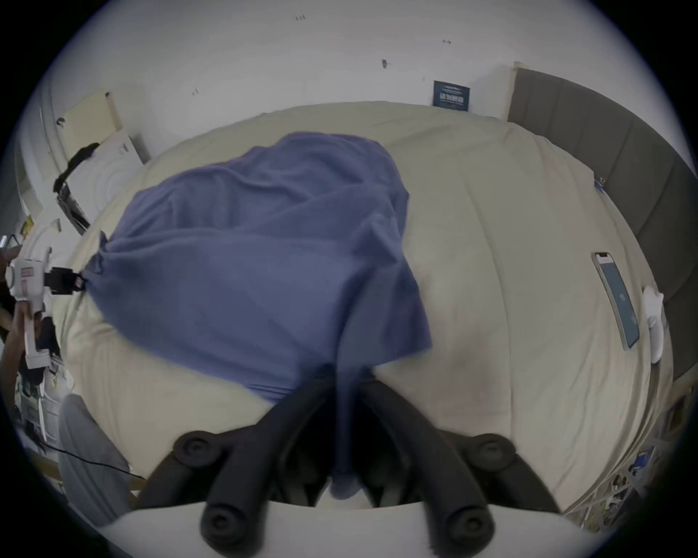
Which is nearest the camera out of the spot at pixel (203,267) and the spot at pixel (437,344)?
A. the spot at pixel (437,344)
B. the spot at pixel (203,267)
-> A. the spot at pixel (437,344)
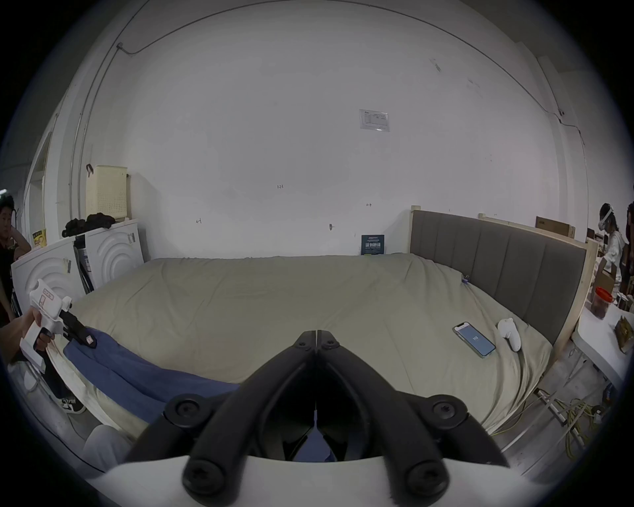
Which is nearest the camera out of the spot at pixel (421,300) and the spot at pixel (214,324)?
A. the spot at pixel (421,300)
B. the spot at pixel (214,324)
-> B. the spot at pixel (214,324)
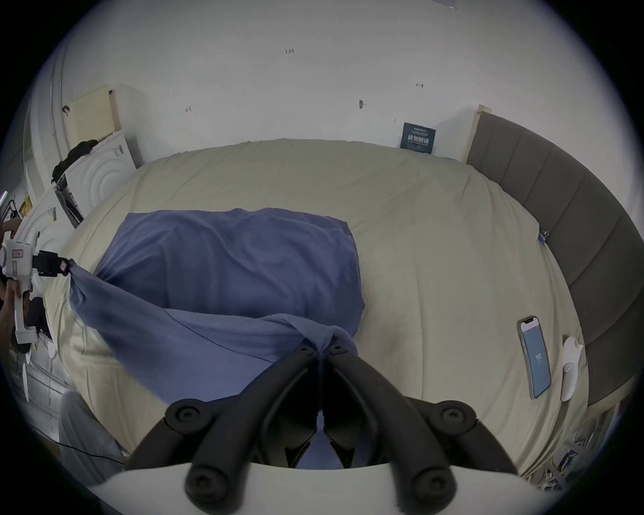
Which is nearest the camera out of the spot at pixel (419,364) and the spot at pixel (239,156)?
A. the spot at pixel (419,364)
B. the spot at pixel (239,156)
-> A. the spot at pixel (419,364)
